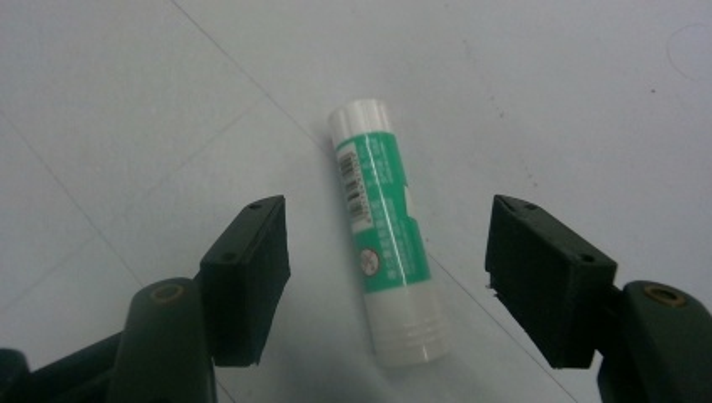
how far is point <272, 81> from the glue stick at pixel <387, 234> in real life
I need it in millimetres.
92
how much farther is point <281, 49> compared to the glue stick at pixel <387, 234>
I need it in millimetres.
44
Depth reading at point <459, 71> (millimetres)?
172
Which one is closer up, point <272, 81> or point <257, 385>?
point <257, 385>
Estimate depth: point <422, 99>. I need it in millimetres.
168
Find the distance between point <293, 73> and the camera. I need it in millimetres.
170
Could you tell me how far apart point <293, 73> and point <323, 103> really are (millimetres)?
21
